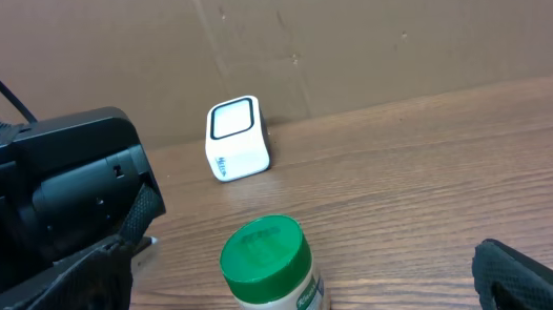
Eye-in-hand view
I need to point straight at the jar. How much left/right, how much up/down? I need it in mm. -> left 30 mm, down 112 mm
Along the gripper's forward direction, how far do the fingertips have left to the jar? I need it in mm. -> roughly 101 mm
